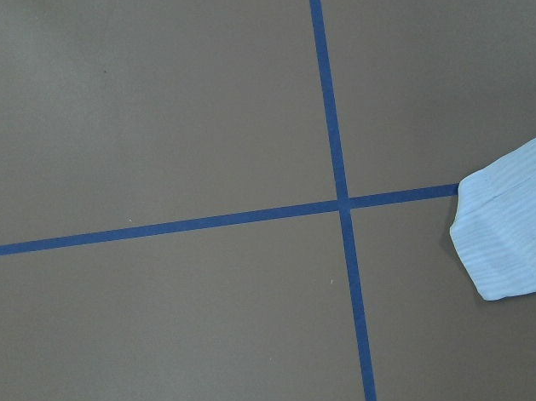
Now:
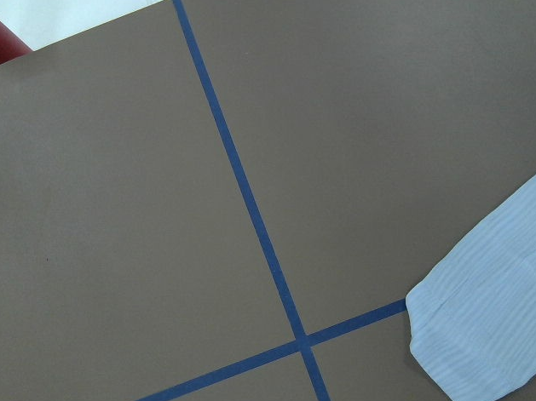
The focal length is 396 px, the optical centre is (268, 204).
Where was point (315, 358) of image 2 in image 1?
[352, 219]
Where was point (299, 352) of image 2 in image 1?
[338, 211]
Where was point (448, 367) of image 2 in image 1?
[483, 255]
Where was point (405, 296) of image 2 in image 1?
[459, 181]
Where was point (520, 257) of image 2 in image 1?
out of view
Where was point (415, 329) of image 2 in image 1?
[461, 213]
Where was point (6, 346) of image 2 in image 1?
[58, 148]
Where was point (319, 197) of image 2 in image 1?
[398, 61]
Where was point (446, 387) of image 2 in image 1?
[475, 273]
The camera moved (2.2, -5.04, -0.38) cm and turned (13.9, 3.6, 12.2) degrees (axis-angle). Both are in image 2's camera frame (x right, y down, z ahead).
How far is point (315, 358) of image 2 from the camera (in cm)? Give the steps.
In image 1: (352, 219)
Lens distortion: small
Corrected for the turn = (352, 219) rotated by (-13.9, -3.6, -12.2) degrees = (340, 300)
Disparity in y = 300 - 358 = -58 px
Pixels from centre = 300 - 204 = 96 px
Depth = (focal length × move down - pixels from centre × move ahead) / disparity = (396 × (-5.04) - 96 × (-0.38)) / (-58) = (-1995.84 - (-36.48)) / (-58) = -1959.36 / (-58) = 33.8 cm
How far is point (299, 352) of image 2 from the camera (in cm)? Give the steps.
In image 1: (338, 211)
Lens distortion: small
Corrected for the turn = (338, 211) rotated by (-13.9, -3.6, -12.2) degrees = (325, 295)
Disparity in y = 295 - 352 = -57 px
Pixels from centre = 295 - 204 = 91 px
Depth = (focal length × move down - pixels from centre × move ahead) / disparity = (396 × (-5.04) - 91 × (-0.38)) / (-57) = (-1995.84 - (-34.58)) / (-57) = -1961.26 / (-57) = 34.4 cm
